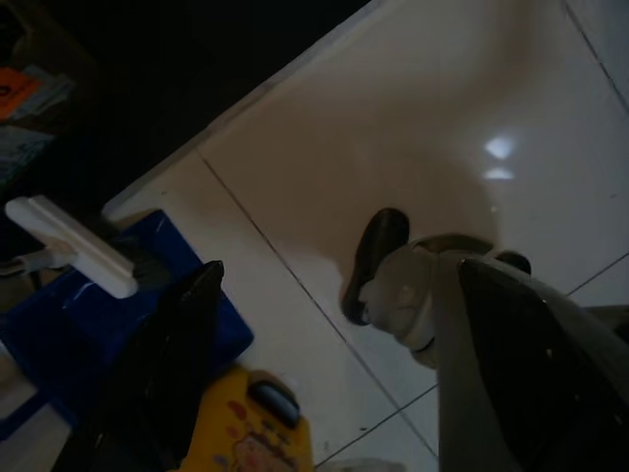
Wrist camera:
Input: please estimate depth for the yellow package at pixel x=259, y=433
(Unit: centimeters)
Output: The yellow package at pixel x=259, y=433 sits about 58.0 centimeters away.
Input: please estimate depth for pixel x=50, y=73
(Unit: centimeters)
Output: Close to 50.9 centimeters.
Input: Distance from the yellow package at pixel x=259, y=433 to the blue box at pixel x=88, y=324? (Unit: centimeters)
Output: Roughly 35.0 centimeters.
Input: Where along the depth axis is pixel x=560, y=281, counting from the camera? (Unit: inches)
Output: 27.4 inches or so.
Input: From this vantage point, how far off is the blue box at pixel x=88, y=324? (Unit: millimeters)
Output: The depth is 681 millimeters.
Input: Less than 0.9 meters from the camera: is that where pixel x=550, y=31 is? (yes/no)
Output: yes
